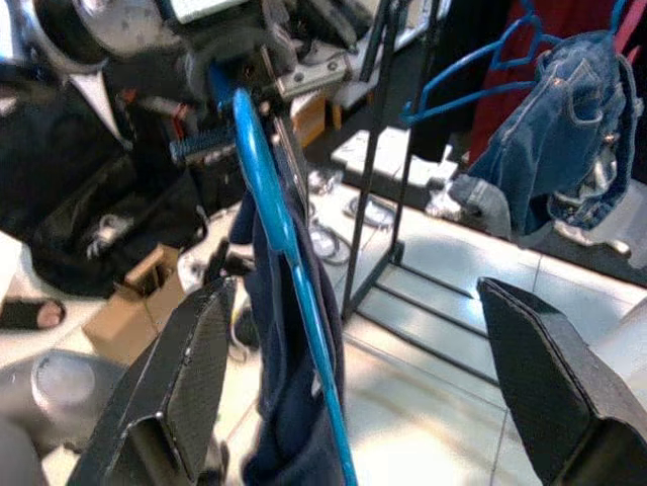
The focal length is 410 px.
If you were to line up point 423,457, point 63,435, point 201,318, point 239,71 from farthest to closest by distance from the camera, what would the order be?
point 423,457 → point 63,435 → point 239,71 → point 201,318

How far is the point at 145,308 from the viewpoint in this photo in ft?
2.871

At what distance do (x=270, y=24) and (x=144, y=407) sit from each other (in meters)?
0.207

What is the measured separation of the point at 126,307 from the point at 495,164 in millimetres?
782

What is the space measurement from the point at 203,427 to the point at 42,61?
0.975 feet

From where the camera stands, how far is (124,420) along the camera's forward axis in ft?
0.217

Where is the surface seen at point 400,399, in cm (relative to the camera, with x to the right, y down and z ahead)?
(16.8, 35.6, 88.9)

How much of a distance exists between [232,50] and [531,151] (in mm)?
355

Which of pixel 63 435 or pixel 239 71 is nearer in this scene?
pixel 239 71

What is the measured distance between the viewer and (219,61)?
22.2 cm

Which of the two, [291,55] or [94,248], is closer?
[291,55]

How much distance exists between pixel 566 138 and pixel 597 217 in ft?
0.466

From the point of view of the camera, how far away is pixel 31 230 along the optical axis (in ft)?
3.106

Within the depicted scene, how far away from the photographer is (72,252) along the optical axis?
959 mm

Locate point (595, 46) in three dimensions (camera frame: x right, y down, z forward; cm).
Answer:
(30.1, -21.0, 45.0)

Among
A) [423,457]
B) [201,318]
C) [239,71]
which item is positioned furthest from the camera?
[423,457]

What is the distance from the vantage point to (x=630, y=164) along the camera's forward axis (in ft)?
1.737

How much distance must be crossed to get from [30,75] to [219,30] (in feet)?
0.525

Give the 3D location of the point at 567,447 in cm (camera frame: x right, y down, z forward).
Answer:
(4.3, 3.7, 7.2)

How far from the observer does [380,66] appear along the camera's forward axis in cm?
72.0

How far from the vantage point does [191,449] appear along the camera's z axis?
7.6cm

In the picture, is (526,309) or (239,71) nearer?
(526,309)

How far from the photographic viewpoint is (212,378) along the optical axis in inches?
3.51
